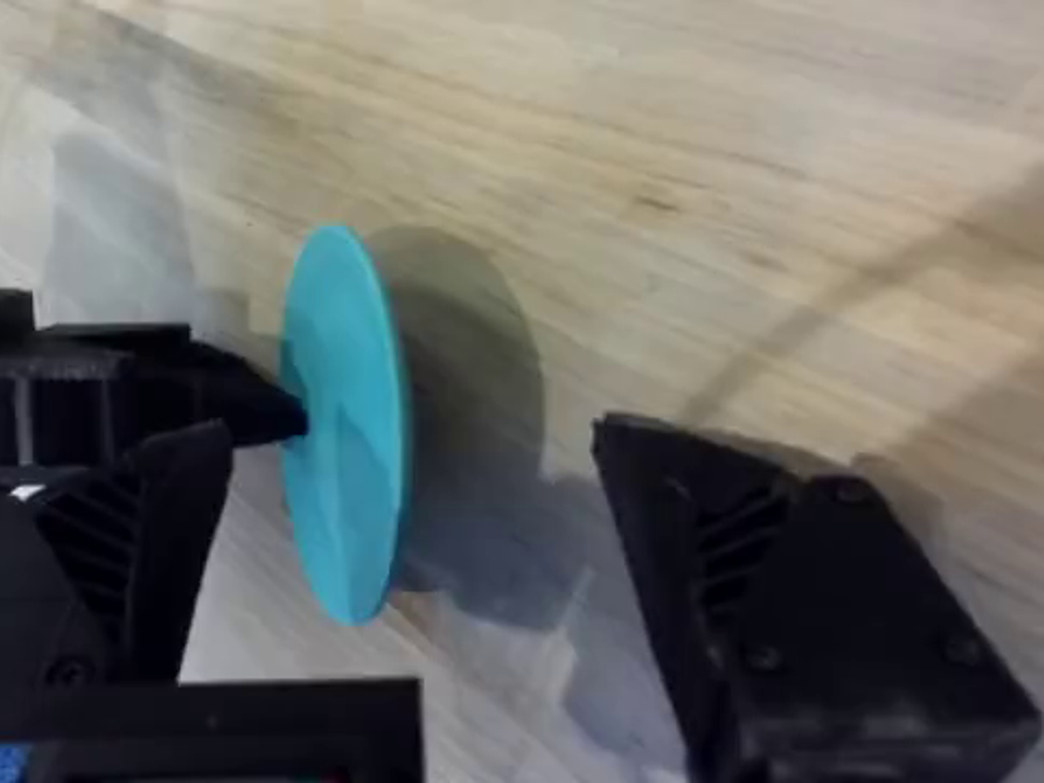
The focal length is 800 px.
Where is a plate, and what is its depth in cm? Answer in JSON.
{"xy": [351, 425], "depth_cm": 23.1}
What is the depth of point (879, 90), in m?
0.17
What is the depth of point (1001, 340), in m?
0.16
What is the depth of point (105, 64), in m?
0.36
